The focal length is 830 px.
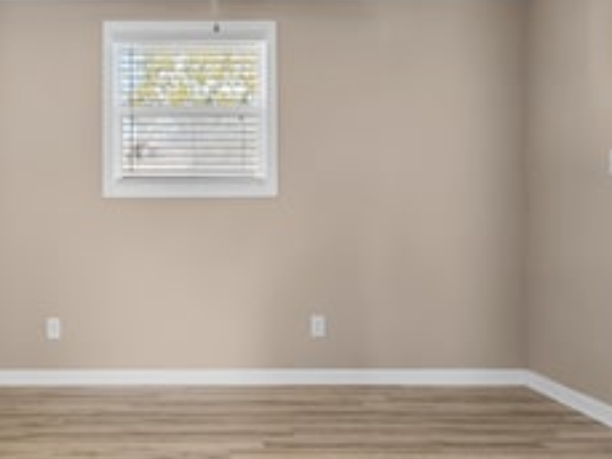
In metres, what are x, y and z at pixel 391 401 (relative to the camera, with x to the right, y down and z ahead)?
(0.46, 0.99, 4.85)

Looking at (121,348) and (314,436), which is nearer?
(314,436)

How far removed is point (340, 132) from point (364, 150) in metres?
0.19

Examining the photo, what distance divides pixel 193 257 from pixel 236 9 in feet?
5.08

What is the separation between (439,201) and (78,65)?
7.85 ft

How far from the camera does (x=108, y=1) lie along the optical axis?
4.98 m

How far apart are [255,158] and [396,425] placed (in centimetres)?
185

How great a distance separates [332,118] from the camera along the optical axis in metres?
5.25

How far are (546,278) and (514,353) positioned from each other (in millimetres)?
560

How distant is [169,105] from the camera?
509 centimetres

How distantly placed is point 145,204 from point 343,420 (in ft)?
5.82

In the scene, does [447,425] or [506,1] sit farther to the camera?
[506,1]

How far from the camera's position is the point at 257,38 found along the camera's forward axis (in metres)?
5.17

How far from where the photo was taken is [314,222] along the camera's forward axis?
5217 mm

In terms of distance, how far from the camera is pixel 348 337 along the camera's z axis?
17.2ft

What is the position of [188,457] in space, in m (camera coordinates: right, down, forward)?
(-0.54, 1.02, 3.64)

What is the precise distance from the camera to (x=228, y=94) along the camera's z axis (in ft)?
17.0

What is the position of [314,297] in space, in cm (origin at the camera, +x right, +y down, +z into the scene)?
(2, 43, 522)

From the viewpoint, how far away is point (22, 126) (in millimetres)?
4897

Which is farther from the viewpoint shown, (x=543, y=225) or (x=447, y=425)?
(x=543, y=225)

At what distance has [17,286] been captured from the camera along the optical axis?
4.88 metres
